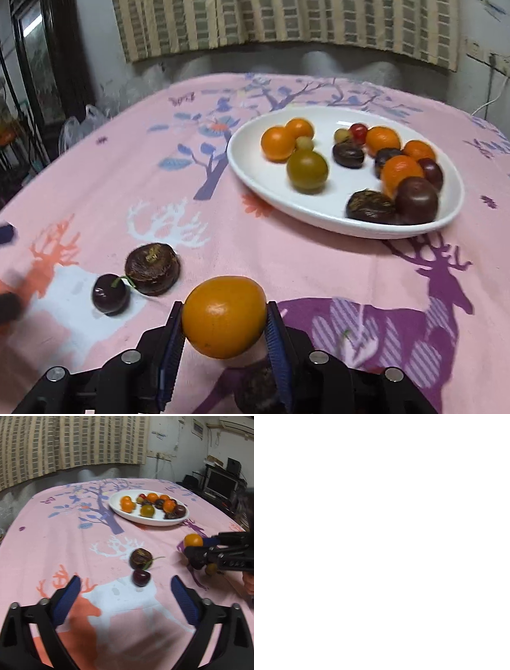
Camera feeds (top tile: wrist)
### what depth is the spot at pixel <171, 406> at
0.107 m

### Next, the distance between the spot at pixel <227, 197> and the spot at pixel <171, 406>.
0.180 m

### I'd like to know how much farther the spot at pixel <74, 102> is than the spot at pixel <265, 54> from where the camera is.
0.222 m

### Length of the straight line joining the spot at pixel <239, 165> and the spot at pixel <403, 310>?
0.184 m

